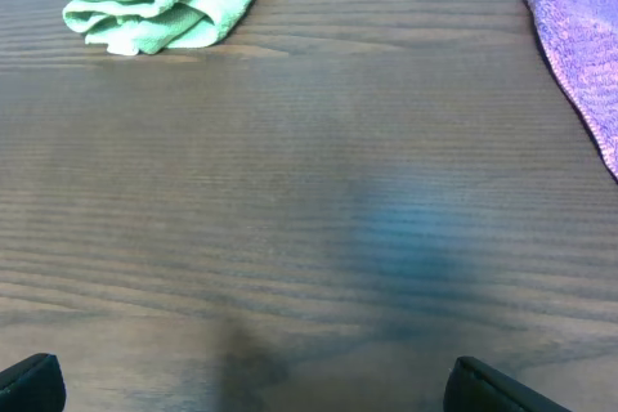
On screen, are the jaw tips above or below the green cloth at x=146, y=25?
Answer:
below
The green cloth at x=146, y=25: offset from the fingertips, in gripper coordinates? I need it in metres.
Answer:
left: 0.071, up: 0.073, forward: 0.245
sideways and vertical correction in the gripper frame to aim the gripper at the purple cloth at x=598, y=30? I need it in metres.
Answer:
right: 0.208, up: 0.071
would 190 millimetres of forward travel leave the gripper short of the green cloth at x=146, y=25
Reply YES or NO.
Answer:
YES
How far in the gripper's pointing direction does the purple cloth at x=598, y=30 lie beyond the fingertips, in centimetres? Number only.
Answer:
20.4
